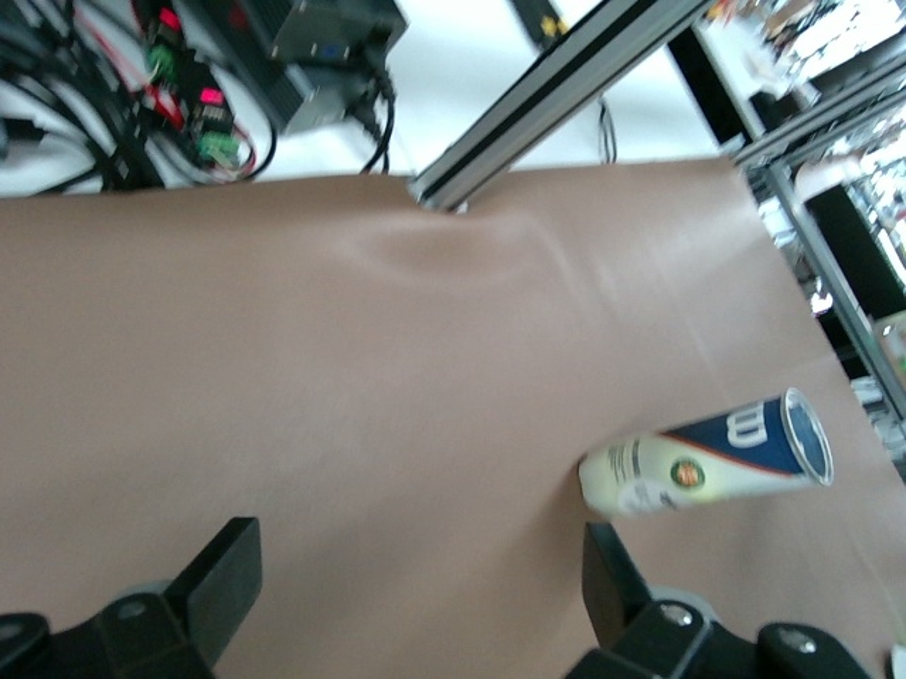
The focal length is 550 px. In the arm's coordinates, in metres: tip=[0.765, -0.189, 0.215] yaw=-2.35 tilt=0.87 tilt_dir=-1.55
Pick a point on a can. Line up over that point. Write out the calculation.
Can: pixel (708, 459)
Going straight down, the gripper lands at: (203, 595)
Gap right in the picture ~ 0.344 m
Gap up in the picture ~ 0.105 m
Picture right, in the arm's axes = (cos(yaw), sin(yaw)) = (cos(-2.35), sin(-2.35)) = (-0.703, -0.711)
Picture up, in the arm's axes = (-sin(yaw), cos(yaw)) = (0.711, -0.703)
Move = gap right * picture right + gap up * picture up = 0.344 * (-0.703, -0.711) + 0.105 * (0.711, -0.703) = (-0.167, -0.318) m
Goal = tip + move = (0.765, -0.189) + (-0.167, -0.318) = (0.598, -0.507) m
Distance to move = sqrt((-0.167)**2 + (-0.318)**2) = 0.359 m
Lined up to begin with (within 0.02 m)? 0.359 >= 0.02, so no
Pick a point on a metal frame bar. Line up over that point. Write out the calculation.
Metal frame bar: pixel (566, 92)
Going straight down, the gripper lands at: (203, 595)
Gap right in the picture ~ 0.144 m
Gap up in the picture ~ 0.348 m
Picture right, in the arm's axes = (cos(yaw), sin(yaw)) = (cos(-2.35), sin(-2.35)) = (-0.703, -0.711)
Picture up, in the arm's axes = (-sin(yaw), cos(yaw)) = (0.711, -0.703)
Move = gap right * picture right + gap up * picture up = 0.144 * (-0.703, -0.711) + 0.348 * (0.711, -0.703) = (0.146, -0.347) m
Goal = tip + move = (0.765, -0.189) + (0.146, -0.347) = (0.911, -0.536) m
Distance to move = sqrt(0.146**2 + (-0.347)**2) = 0.376 m
Lined up to begin with (within 0.02 m)? 0.376 >= 0.02, so no
